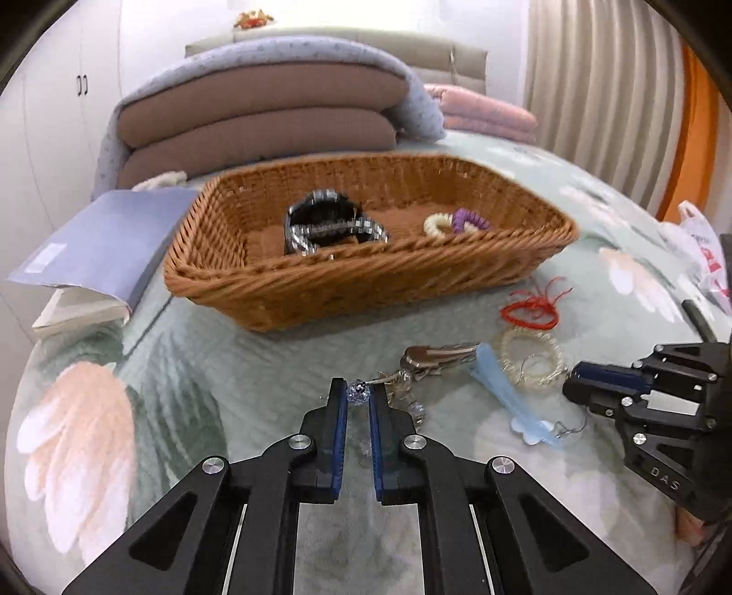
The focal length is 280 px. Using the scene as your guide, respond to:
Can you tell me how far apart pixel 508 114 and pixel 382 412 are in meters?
1.523

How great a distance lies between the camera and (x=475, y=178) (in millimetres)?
270

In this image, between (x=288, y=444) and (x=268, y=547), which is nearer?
(x=268, y=547)

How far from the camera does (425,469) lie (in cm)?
6.7

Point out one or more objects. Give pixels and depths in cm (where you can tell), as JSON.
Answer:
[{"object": "pale green floral bedspread", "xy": [192, 348], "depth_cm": 16.1}, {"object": "brown woven wicker basket", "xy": [366, 284]}, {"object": "crystal bead", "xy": [357, 392], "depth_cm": 13.5}]

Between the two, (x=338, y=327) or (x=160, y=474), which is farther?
(x=338, y=327)

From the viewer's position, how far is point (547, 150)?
149.1 cm

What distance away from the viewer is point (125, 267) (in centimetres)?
19.0

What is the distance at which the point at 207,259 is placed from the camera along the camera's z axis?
0.508ft

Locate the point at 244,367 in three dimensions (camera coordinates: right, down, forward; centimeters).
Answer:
(-6.7, 3.2, 15.3)

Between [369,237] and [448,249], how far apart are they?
60 millimetres

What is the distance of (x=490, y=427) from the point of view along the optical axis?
129 millimetres

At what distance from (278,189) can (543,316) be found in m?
0.258

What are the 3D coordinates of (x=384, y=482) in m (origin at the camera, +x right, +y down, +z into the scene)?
(0.007, 0.046, 0.067)

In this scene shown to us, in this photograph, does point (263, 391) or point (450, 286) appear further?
point (450, 286)

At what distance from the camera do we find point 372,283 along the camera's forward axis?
14.8 cm

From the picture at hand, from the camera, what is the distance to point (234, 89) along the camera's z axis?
36.9cm

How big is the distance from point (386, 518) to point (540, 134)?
241.6 cm
